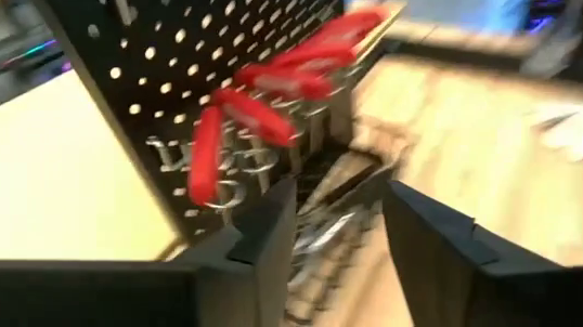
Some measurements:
Query: What's the approach distance from the fingertips to the pliers located at (282, 89) in cm? Just the number.
Result: 18
Query: To grab the pliers located at (282, 89), do I steer left or right?
Result: left
